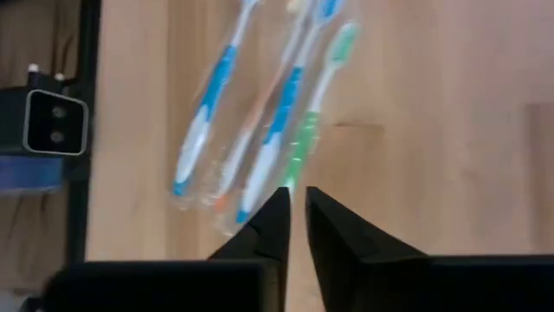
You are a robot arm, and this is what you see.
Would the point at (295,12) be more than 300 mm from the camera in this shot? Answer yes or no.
no
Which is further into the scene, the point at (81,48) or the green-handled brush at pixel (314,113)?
point at (81,48)
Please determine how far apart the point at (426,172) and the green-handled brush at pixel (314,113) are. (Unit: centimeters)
9
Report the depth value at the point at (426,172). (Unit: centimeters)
19
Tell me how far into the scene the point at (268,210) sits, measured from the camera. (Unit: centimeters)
8
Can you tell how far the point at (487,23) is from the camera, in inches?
7
